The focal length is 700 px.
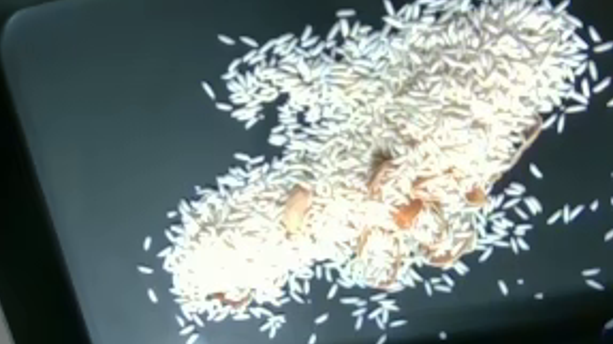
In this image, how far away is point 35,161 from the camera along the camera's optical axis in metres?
0.250

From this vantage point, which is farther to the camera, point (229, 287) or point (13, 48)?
point (229, 287)

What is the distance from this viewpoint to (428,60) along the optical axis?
9.37 inches

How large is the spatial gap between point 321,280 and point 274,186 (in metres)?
0.041

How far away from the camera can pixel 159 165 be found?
0.252 metres

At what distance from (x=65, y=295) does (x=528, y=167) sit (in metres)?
0.178

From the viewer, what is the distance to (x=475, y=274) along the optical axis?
10.36 inches

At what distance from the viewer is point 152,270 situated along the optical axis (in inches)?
10.30

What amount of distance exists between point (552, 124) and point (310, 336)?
11.7 centimetres

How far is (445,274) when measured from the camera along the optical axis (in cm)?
26.3

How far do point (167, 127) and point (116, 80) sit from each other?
0.080 ft

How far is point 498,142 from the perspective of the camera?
24.0 cm

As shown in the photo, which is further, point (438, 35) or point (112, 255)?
point (112, 255)

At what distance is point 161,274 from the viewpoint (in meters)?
0.262

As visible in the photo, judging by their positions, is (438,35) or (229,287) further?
(229,287)

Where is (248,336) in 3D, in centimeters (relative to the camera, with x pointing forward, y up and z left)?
(26.9, -6.5, 2.3)

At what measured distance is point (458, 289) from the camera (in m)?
0.265

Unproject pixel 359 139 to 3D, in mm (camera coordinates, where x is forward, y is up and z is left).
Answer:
(248, 11, -18)

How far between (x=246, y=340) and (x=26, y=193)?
0.101 meters

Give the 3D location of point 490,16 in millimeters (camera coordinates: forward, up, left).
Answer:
(238, 51, -59)

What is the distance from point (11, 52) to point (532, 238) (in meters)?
0.199
